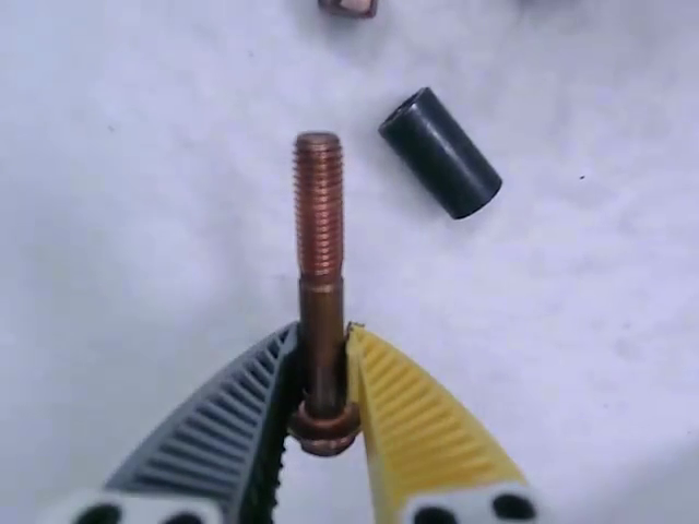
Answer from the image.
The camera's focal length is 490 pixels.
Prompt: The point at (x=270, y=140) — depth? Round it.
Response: 0.15m.

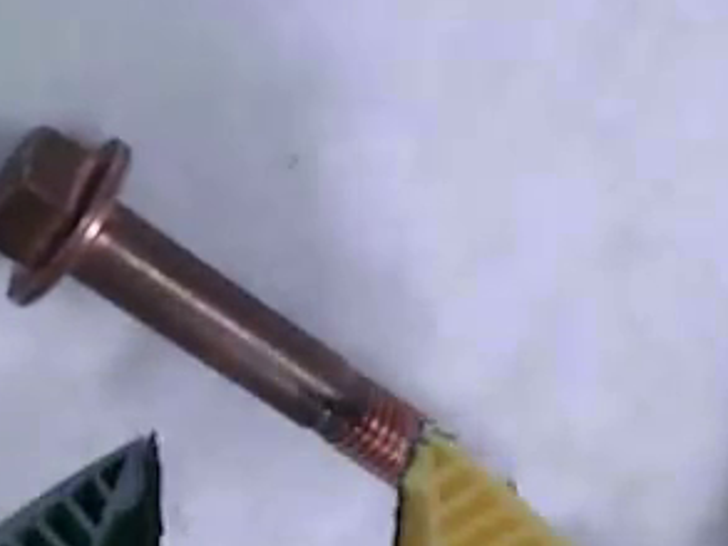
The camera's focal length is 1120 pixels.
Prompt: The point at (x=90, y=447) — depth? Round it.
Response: 0.14m.

